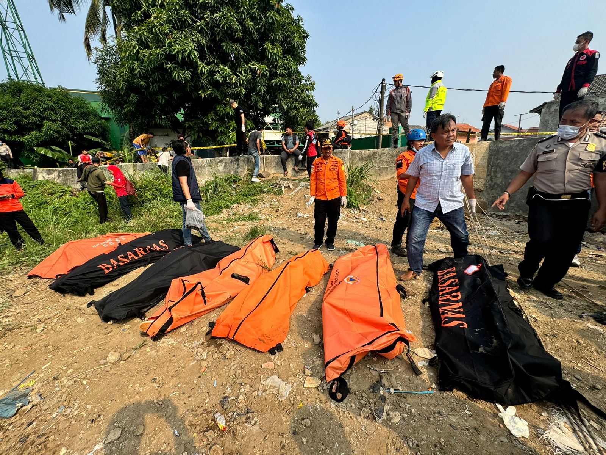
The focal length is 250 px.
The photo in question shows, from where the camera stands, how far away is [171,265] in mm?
3137

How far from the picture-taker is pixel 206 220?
6039 millimetres

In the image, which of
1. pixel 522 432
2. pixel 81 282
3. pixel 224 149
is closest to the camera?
pixel 522 432

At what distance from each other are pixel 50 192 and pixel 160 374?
9.36m

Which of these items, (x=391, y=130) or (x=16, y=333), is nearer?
(x=16, y=333)

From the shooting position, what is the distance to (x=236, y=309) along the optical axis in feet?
7.47

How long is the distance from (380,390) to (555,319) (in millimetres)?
1895

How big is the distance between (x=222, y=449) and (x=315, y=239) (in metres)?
2.93

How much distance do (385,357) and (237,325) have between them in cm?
122

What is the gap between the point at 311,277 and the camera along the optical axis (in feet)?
9.53

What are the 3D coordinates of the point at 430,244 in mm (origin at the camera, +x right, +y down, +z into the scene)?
(2172, 294, 4227)

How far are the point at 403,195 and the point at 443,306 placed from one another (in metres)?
1.98

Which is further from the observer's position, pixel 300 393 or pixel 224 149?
pixel 224 149

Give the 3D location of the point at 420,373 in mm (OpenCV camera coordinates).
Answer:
(848, 1054, 1794)

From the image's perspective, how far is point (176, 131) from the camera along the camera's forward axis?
408 inches

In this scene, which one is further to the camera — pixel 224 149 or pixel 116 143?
pixel 116 143

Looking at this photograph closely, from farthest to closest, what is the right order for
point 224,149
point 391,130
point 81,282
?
1. point 224,149
2. point 391,130
3. point 81,282

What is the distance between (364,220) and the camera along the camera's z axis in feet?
18.7

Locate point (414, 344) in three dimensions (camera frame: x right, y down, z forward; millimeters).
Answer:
(943, 985, 2090)

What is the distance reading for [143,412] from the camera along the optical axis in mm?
1698

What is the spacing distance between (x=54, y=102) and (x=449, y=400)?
17.3m

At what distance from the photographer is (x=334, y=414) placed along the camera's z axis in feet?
5.25

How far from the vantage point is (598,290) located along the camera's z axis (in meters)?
2.74
